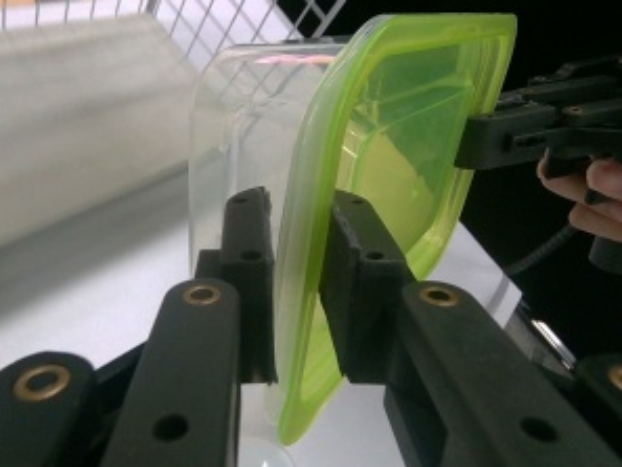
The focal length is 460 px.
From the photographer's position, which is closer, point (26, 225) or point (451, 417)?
point (451, 417)

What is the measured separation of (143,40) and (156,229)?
7.29 inches

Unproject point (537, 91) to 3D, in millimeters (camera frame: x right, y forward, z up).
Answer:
(106, 226, 67)

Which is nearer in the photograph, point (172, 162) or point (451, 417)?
point (451, 417)

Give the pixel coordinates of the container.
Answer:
(386, 122)

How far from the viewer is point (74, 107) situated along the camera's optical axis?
12.65 inches

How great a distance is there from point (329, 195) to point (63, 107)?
0.967ft

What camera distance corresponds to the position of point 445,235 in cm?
23.5

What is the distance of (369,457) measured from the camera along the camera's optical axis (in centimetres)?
33.7

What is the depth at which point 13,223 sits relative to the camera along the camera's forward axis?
260 mm

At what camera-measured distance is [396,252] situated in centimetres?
8.9

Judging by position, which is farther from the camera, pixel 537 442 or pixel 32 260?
pixel 32 260

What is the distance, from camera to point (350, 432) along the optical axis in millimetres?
338

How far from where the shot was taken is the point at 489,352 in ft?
0.219

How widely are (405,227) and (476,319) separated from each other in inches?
5.88

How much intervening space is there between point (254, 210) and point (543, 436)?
2.79 inches

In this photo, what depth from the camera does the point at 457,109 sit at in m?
0.197

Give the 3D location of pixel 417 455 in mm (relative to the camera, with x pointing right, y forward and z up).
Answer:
(17, 73, -35)
